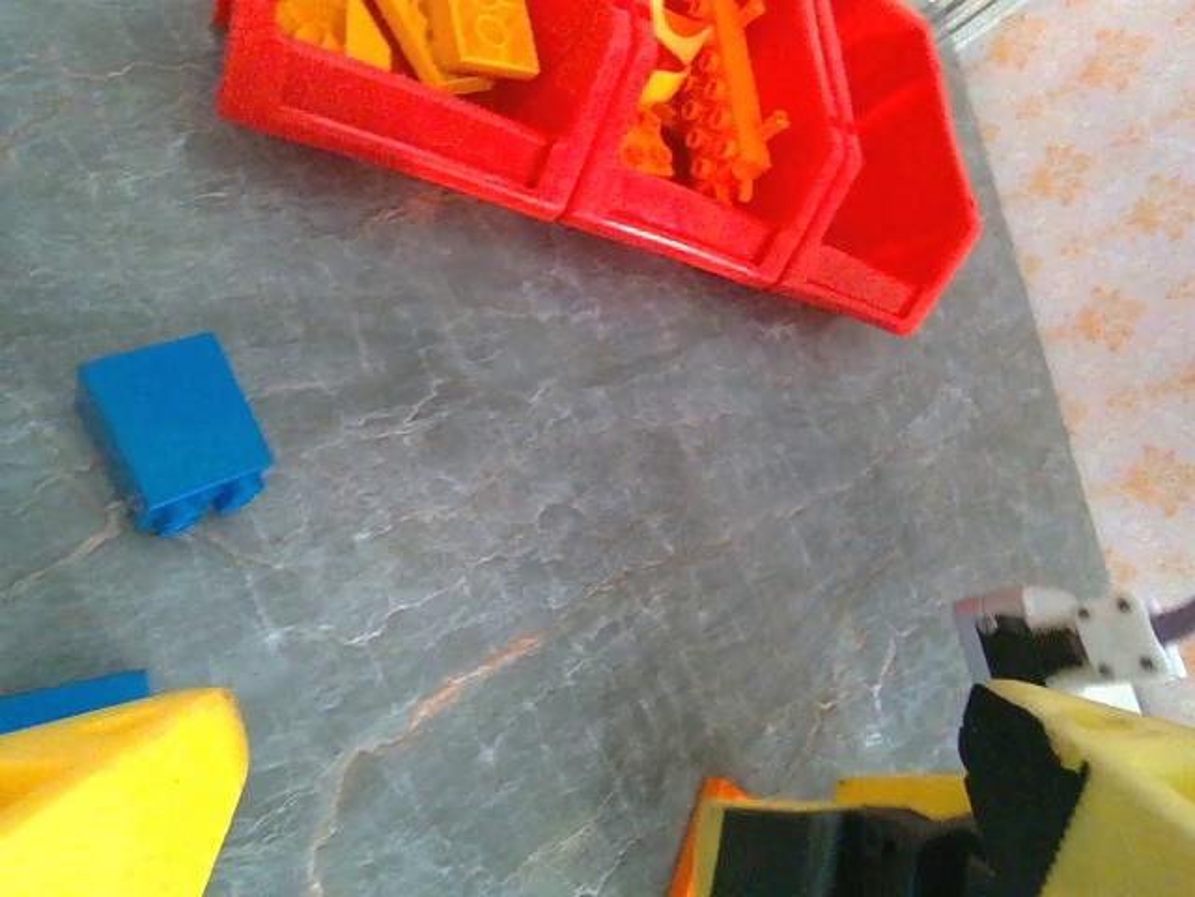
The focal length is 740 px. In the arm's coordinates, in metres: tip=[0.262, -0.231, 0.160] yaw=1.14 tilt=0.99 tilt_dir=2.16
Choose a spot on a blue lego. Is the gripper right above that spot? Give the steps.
Blue lego: pixel (172, 430)
Going straight down, the gripper lands at: (274, 718)
Offset right in the picture ≈ -0.042 m
Offset up in the picture ≈ 0.068 m
Picture right, in the arm's axes = (cos(yaw), sin(yaw)) = (cos(1.14), sin(1.14)) = (0.418, 0.909)
Picture up, in the arm's axes = (-sin(yaw), cos(yaw)) = (-0.909, 0.418)
Move = offset right × picture right + offset up × picture up = -0.042 × (0.418, 0.909) + 0.068 × (-0.909, 0.418) = (-0.079, -0.010) m
Target = tip + move = (0.262, -0.231) + (-0.079, -0.010) = (0.183, -0.241) m
Length of the move = √((-0.079)² + (-0.010)²) = 0.080 m
Lined up (within 0.02 m)? 0.080 ≥ 0.02, so no
